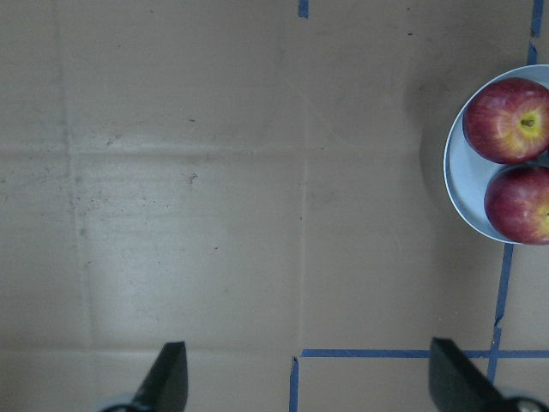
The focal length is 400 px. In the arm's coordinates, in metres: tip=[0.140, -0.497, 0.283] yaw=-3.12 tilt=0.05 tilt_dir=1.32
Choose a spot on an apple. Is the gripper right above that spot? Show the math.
Apple: at (506, 119)
Going straight down, the gripper lands at: (291, 223)
Error right in the picture ~ 0.187 m
Error up in the picture ~ 0.104 m
Picture right, in the arm's axes = (cos(yaw), sin(yaw)) = (cos(-3.12), sin(-3.12)) = (-1.000, -0.022)
Picture up, in the arm's axes = (-sin(yaw), cos(yaw)) = (0.022, -1.000)
Move = error right * picture right + error up * picture up = 0.187 * (-1.000, -0.022) + 0.104 * (0.022, -1.000) = (-0.185, -0.108) m
Goal = tip + move = (0.140, -0.497) + (-0.185, -0.108) = (-0.045, -0.605) m
Length of the move = sqrt((-0.185)**2 + (-0.108)**2) = 0.214 m
Lined up (within 0.02 m)? 0.214 >= 0.02, so no
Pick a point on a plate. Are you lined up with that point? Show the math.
Plate: at (467, 172)
Going straight down, the gripper lands at: (291, 223)
Error right in the picture ~ 0.184 m
Error up in the picture ~ 0.055 m
Picture right, in the arm's axes = (cos(yaw), sin(yaw)) = (cos(-3.12), sin(-3.12)) = (-1.000, -0.022)
Picture up, in the arm's axes = (-sin(yaw), cos(yaw)) = (0.022, -1.000)
Move = error right * picture right + error up * picture up = 0.184 * (-1.000, -0.022) + 0.055 * (0.022, -1.000) = (-0.183, -0.059) m
Goal = tip + move = (0.140, -0.497) + (-0.183, -0.059) = (-0.043, -0.556) m
Length of the move = sqrt((-0.183)**2 + (-0.059)**2) = 0.192 m
Lined up (within 0.02 m)? 0.192 >= 0.02, so no
